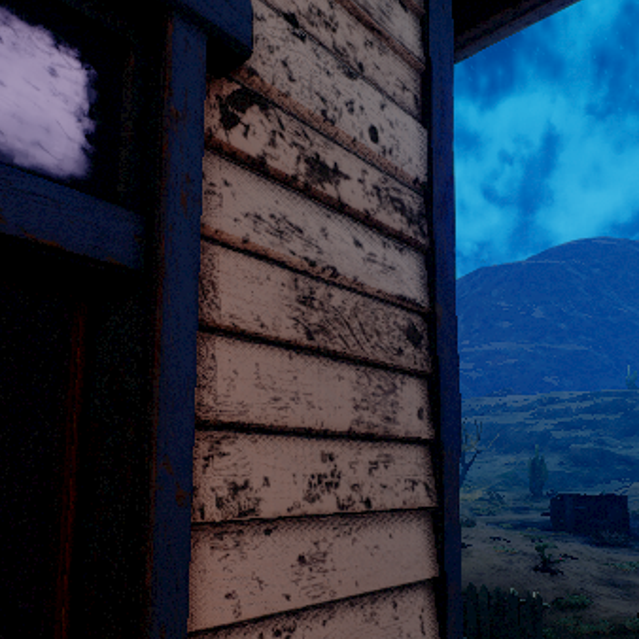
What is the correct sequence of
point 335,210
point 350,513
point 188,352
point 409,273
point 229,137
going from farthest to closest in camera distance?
point 409,273
point 335,210
point 350,513
point 229,137
point 188,352

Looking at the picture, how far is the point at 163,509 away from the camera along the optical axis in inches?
40.5

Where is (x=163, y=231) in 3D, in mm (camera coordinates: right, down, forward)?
(-291, -159, 1144)

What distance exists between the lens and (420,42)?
2.27 metres

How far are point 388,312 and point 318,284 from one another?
32cm

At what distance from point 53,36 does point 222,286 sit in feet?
1.98

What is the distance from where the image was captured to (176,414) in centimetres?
109

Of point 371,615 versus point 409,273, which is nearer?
point 371,615

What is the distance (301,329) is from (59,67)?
3312 millimetres

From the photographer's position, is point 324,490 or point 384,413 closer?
point 324,490

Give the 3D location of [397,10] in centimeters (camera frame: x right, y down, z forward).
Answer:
(26, -103, 219)

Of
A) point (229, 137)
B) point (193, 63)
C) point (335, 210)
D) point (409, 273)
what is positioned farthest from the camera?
point (409, 273)

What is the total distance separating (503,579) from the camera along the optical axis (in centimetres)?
1391

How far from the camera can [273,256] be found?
152 cm

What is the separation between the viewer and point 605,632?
400 inches

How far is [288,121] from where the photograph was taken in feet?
5.44

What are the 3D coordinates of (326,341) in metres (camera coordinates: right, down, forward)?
(0.02, 0.06, 1.61)

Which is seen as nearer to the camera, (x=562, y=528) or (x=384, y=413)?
(x=384, y=413)

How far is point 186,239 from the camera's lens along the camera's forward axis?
1.18 m

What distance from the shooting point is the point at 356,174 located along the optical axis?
72.8 inches

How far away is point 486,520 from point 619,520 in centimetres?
717

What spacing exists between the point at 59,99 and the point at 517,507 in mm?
39848

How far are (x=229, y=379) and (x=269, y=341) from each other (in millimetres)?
162
